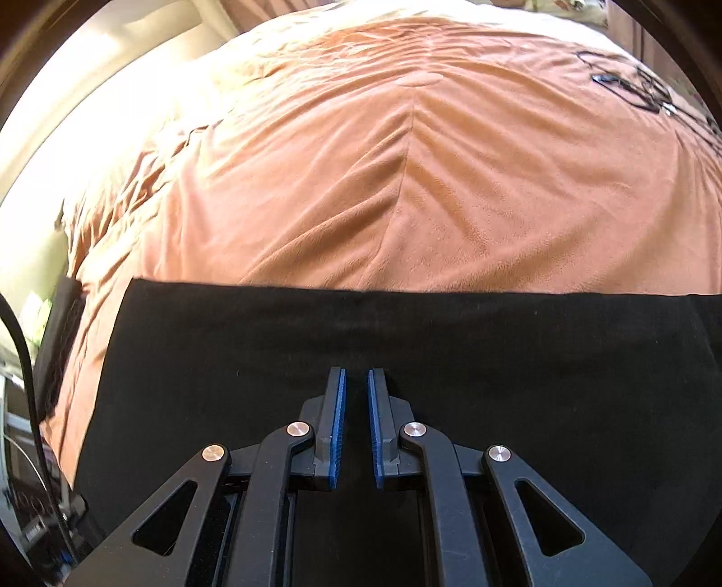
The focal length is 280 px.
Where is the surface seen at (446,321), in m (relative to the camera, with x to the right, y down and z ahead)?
(0.038, 0.006, 0.120)

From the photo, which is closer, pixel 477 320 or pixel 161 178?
pixel 477 320

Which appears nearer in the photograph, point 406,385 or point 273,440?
point 273,440

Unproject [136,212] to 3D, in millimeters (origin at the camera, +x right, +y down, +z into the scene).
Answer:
(-319, -136, 295)

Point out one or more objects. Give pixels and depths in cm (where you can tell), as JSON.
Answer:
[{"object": "orange blanket", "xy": [406, 158]}, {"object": "pants", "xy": [497, 352], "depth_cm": 11.1}]

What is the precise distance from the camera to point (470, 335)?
0.378 ft

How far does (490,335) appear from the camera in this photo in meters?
0.113

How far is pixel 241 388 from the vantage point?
5.00 inches

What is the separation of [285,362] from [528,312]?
0.114 metres

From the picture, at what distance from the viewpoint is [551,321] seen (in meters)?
0.107

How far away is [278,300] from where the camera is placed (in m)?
0.143

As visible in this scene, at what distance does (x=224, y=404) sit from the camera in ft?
0.410

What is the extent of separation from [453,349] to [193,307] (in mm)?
145

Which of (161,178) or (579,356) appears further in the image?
(161,178)

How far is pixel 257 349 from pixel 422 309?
8.2 centimetres

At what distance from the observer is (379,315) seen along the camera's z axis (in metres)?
0.127

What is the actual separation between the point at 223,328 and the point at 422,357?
0.342 ft

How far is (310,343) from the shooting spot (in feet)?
0.426
